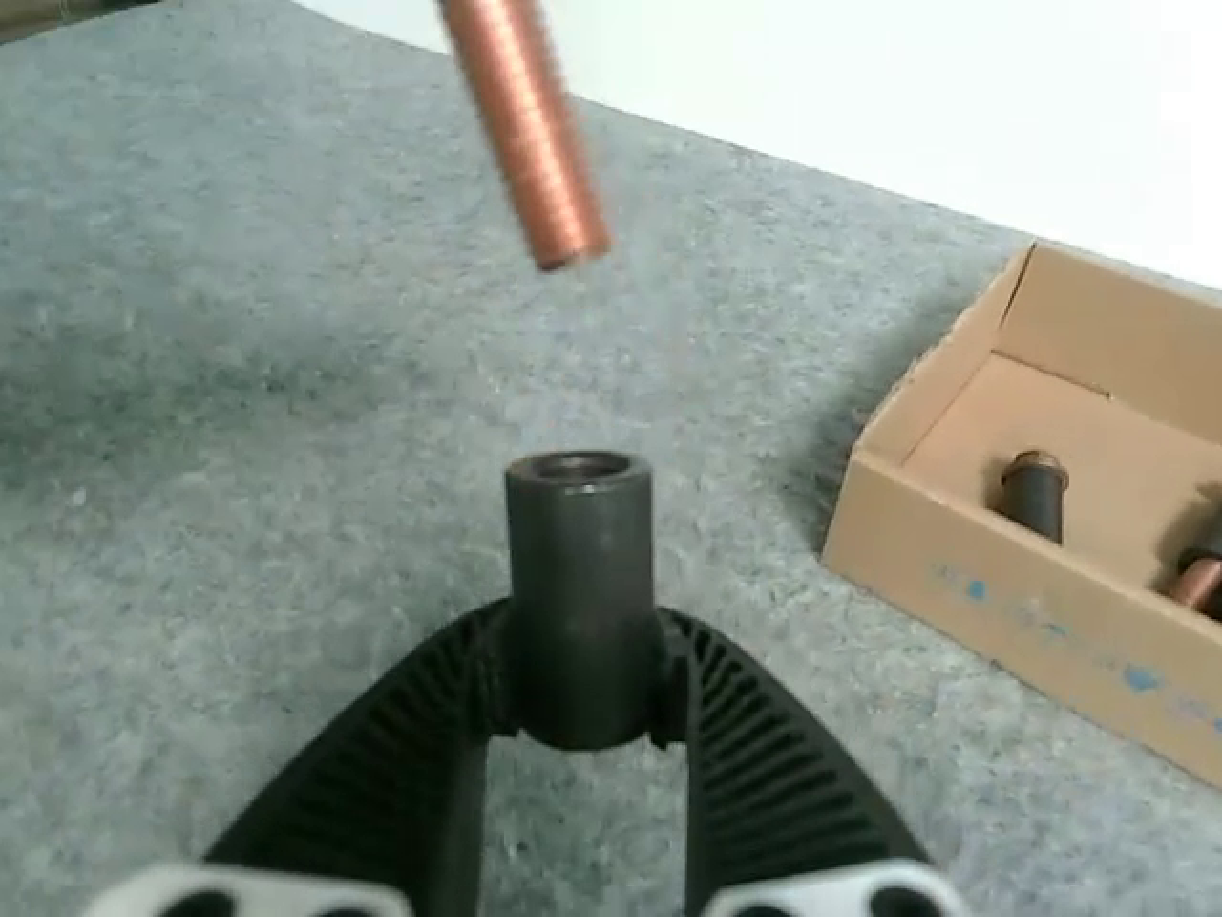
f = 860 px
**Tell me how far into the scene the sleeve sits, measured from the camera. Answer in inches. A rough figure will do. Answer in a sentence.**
The sleeve sits 4 in from the camera.

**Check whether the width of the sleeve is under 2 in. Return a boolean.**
true

